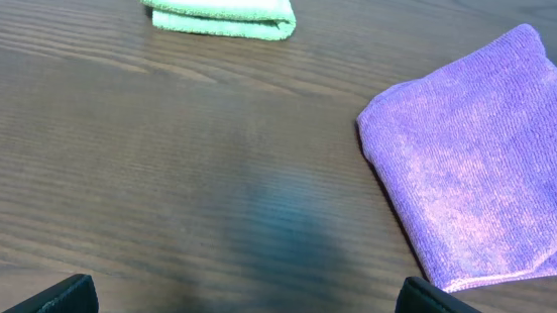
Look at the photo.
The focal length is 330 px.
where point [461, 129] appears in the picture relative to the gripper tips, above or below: above
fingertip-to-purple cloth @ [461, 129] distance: 23.6 cm
